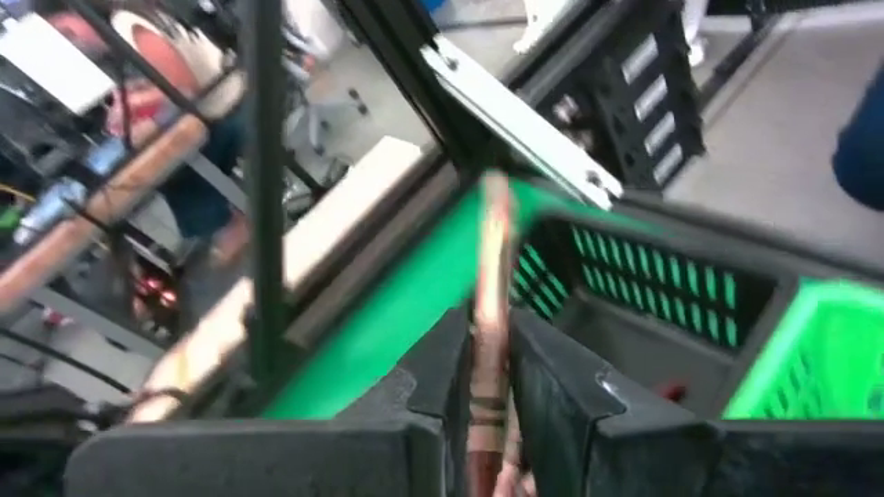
The dark plastic basket seen at column 673, row 311 is positioned to the gripper's right.
Along where the gripper points, the separation between its tips and the dark plastic basket seen at column 673, row 311 is 7.6 cm.
